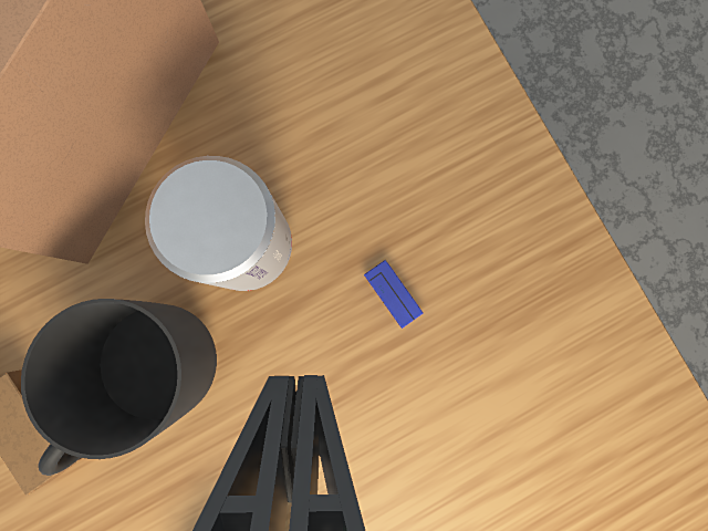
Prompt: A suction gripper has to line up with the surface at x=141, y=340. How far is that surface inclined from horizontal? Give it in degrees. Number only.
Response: 0

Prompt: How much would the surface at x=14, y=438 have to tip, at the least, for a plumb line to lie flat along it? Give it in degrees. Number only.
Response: 90

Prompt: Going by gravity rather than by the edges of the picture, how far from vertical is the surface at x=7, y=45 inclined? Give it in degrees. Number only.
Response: 90

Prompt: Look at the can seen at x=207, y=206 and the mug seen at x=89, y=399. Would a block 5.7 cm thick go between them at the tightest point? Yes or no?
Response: No.

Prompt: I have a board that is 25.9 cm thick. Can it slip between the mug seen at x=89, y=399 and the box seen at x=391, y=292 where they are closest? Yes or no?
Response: No.

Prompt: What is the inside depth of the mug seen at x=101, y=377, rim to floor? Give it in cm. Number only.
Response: 8.6

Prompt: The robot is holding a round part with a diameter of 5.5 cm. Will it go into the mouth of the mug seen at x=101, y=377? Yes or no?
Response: Yes.

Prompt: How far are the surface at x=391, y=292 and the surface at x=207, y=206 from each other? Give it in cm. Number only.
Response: 16.0

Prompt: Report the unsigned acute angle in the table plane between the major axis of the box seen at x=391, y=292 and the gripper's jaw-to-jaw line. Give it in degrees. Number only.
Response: 55

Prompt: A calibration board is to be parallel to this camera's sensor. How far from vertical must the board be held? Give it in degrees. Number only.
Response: 84

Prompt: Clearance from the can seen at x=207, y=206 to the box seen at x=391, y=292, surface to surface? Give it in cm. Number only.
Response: 5.9

